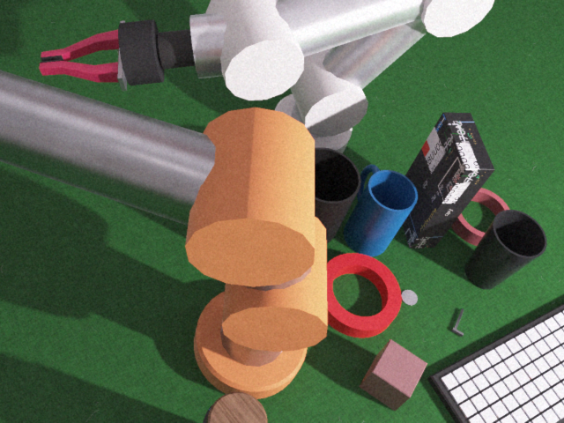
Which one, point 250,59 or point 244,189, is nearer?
point 244,189

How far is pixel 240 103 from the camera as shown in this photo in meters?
1.011

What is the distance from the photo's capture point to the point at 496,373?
818mm

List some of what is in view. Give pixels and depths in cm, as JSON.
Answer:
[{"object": "coin", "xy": [409, 297], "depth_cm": 86.9}, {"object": "box", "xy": [445, 178], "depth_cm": 81.7}, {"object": "mug", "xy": [375, 218], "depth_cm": 82.6}]

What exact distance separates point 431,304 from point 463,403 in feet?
0.464

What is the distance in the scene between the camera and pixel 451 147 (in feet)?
2.629

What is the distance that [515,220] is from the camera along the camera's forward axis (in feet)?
2.843

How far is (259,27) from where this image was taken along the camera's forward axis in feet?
2.286

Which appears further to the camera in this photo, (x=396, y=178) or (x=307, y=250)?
(x=396, y=178)

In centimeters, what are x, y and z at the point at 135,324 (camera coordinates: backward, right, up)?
(-76.7, -17.7, -13.6)

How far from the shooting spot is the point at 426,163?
86.4 centimetres

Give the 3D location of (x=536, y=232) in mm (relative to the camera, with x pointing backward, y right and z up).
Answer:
(-854, 341, -28)

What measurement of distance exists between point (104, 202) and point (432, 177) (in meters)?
0.440

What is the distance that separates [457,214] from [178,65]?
16.31 inches

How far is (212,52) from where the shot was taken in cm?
71.9

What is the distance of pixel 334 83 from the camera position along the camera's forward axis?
0.865m

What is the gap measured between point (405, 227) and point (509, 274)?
0.157 meters
